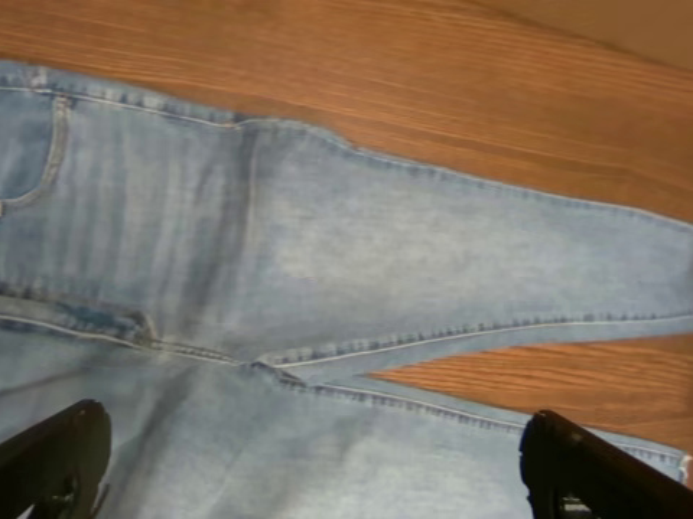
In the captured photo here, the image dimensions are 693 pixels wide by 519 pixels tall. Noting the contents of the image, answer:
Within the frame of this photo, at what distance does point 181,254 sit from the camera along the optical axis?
1.338 feet

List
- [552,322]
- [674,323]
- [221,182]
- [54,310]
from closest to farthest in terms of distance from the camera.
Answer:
[54,310] < [221,182] < [552,322] < [674,323]

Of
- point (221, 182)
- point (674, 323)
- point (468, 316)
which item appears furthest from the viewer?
point (674, 323)

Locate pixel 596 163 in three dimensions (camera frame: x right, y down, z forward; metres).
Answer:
(0.304, -0.117, 0.587)

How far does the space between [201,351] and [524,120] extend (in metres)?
0.437

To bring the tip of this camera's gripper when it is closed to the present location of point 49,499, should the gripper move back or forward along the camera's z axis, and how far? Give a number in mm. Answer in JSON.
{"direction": "back", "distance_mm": 18}

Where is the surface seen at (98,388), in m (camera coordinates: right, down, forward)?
(-0.206, 0.108, 0.376)

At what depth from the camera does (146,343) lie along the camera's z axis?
39.2 cm

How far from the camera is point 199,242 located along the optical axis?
1.360 ft

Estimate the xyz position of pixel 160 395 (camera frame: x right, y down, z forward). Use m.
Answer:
(-0.160, 0.117, 0.393)

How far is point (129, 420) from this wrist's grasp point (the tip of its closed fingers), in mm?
353

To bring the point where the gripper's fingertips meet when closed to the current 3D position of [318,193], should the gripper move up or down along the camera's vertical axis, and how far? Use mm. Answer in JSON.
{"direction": "up", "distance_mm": 98}

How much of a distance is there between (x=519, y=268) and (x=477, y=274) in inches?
2.19

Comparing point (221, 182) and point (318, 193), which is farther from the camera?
point (318, 193)

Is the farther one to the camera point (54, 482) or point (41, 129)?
point (41, 129)

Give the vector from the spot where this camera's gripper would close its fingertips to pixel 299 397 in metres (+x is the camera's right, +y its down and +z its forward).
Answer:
(-0.038, 0.095, 0.341)

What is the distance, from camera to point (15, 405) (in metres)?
0.354

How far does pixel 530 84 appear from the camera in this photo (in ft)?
1.839

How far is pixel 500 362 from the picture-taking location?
0.517 meters

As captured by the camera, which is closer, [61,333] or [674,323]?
[61,333]

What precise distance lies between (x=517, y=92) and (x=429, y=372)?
336 millimetres

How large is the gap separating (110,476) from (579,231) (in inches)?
21.73

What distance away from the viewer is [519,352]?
52.7 cm

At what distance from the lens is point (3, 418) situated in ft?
1.152

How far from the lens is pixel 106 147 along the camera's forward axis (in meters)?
0.392

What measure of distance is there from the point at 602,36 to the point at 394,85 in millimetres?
294

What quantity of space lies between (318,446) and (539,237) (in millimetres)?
336
